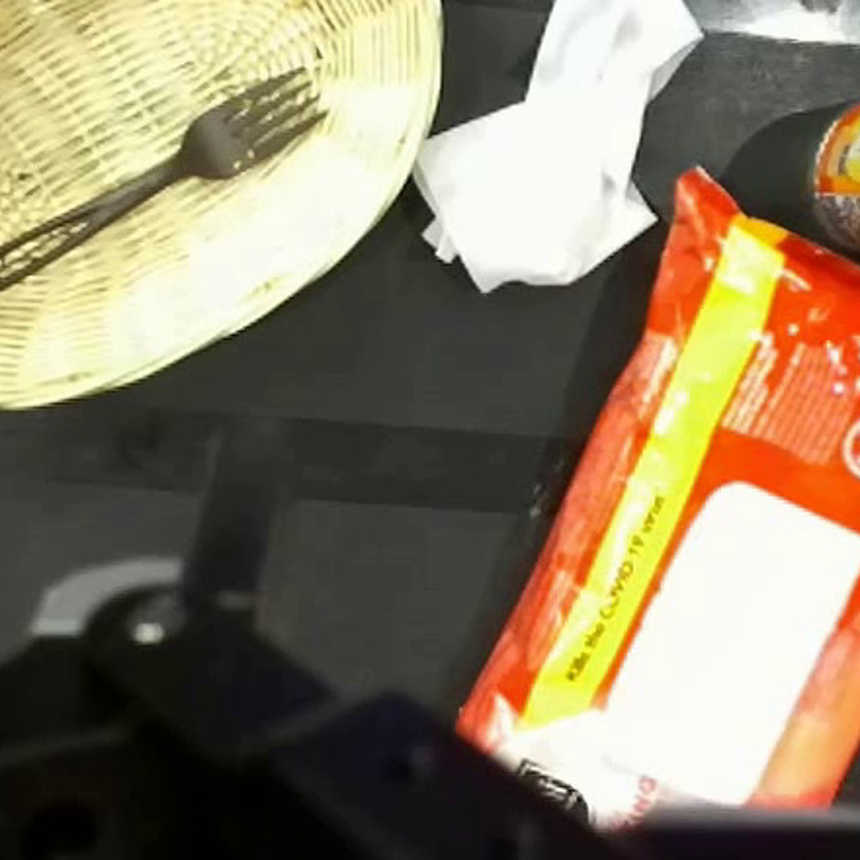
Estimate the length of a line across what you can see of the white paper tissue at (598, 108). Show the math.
Actual span ≈ 12.8 cm
Edges: (466, 268), (685, 5)
Span in pixels = √((685 − 466)² + (268 − 5)²) = 342 px
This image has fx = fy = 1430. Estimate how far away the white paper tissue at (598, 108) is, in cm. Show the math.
Depth = focal length × actual span ÷ span in pixels = 1430 × 12.8 ÷ 342 = 53.5 cm
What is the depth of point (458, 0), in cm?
53.4
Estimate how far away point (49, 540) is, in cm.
54.1
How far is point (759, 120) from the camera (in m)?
0.547
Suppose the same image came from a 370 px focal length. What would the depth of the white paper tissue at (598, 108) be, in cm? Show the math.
Depth = focal length × actual span ÷ span in pixels = 370 × 12.8 ÷ 342 = 13.8 cm
